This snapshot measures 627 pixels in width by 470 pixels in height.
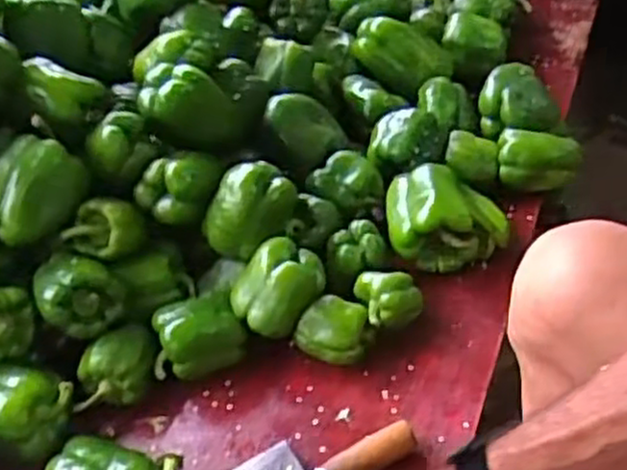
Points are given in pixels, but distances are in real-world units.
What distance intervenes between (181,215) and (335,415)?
236mm

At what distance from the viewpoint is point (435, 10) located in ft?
3.576

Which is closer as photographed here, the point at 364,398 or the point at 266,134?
the point at 364,398

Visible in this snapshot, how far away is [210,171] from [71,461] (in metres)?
0.279

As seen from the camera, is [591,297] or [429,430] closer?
[591,297]

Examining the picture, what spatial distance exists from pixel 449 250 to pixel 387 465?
23.4 cm

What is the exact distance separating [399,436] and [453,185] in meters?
0.271

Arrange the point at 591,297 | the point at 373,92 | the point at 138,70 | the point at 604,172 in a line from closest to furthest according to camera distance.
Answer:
the point at 591,297 < the point at 138,70 < the point at 373,92 < the point at 604,172

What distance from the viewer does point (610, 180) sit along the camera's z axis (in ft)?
4.193

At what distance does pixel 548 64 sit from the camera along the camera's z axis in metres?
1.086

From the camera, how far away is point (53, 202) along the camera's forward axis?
27.71 inches

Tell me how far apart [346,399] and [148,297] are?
0.684 ft

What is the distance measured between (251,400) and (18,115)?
12.79 inches

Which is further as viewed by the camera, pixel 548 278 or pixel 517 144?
pixel 517 144

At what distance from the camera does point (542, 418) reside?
403 mm

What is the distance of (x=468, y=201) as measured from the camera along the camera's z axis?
76.0 cm

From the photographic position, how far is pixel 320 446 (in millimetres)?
637

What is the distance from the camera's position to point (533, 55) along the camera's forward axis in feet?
3.596

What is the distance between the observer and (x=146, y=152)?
74.2 centimetres

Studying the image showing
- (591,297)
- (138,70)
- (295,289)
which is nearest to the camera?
(591,297)

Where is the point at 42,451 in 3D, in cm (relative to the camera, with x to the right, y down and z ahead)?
(-22.9, 18.5, 67.3)

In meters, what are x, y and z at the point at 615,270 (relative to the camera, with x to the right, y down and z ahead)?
(0.184, 0.021, 0.451)

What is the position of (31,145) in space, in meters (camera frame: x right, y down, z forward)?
(-0.237, -0.074, 0.699)
